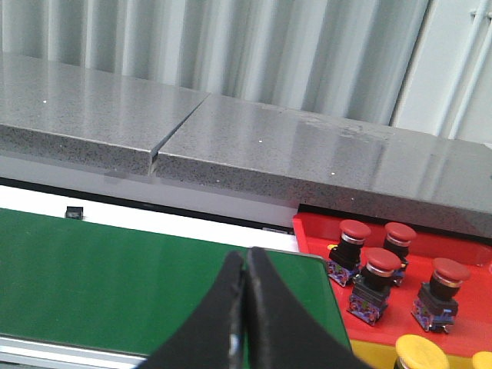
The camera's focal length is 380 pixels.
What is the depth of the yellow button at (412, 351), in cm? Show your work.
Physical span ≈ 3.6 cm
Edges: (396, 351), (443, 351)
Apparent span = 443 - 396 = 47 px
Depth = focal length * physical span / apparent span = 380 * 3.6 / 47 = 29.1 cm
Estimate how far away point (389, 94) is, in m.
1.099
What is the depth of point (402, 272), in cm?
48.2
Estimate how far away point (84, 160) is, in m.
0.537
